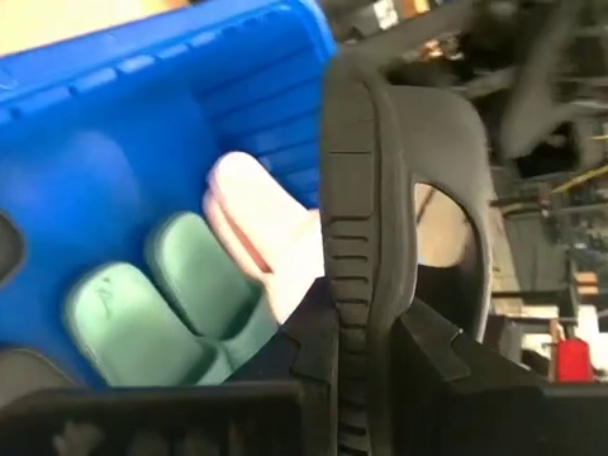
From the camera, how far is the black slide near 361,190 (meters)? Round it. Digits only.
0.09
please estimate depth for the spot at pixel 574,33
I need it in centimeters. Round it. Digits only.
17
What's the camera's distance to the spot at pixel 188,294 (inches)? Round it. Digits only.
17
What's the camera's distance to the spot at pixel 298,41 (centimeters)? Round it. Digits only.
41
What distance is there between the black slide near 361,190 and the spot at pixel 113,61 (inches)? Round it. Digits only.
7
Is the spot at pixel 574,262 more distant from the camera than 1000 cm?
nope
